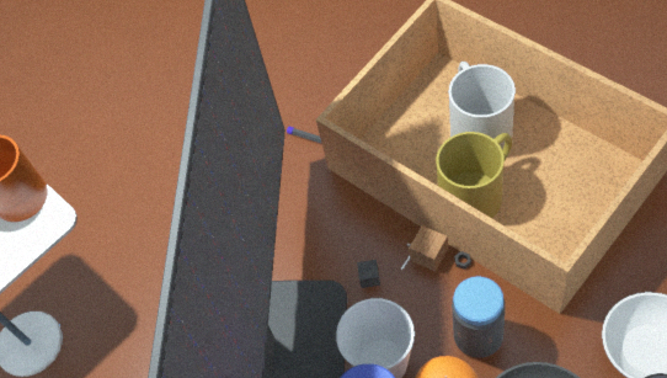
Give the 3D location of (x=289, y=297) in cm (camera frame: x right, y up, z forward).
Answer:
(-5.7, -14.2, 122.4)

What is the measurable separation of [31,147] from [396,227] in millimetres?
579

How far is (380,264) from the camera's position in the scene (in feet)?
4.08

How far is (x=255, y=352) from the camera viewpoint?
103.9 centimetres

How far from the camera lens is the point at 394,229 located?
4.157 feet

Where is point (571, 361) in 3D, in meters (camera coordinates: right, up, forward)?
(0.290, -0.210, 1.141)

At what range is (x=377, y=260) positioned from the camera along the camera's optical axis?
1246 mm

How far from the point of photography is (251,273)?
1.03m

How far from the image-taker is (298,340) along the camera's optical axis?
1.19 metres

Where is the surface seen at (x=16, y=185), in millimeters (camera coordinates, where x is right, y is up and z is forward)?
(-351, 4, 1035)

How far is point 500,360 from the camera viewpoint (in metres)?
1.15

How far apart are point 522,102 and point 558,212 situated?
0.604ft

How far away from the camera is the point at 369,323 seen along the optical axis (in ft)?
3.77

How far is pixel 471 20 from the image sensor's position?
4.233 ft
